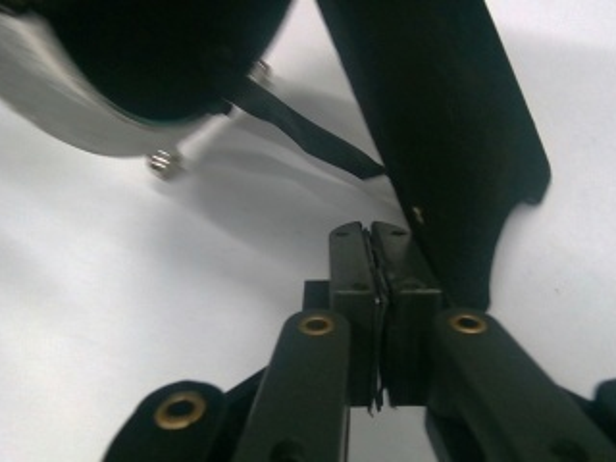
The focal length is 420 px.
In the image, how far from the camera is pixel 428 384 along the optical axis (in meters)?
0.07

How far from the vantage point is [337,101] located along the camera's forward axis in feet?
0.56

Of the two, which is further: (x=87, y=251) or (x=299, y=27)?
(x=299, y=27)

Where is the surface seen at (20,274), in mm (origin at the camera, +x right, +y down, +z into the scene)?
(-96, 15, 145)

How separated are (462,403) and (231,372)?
0.07 metres

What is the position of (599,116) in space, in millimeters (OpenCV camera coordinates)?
(105, -41, 144)

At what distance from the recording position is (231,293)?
12.9 cm

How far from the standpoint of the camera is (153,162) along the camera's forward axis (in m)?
0.16

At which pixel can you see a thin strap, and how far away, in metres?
(308, 120), 0.166 metres

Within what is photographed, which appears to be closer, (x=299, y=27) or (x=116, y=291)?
(x=116, y=291)

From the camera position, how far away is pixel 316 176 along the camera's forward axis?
0.492 ft

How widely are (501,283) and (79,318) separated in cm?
12.6

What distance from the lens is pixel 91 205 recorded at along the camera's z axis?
0.16 metres

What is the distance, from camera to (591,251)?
11.7 centimetres

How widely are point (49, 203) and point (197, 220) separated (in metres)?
0.06

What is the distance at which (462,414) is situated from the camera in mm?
58

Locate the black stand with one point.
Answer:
(443, 116)

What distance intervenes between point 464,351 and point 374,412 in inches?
1.66
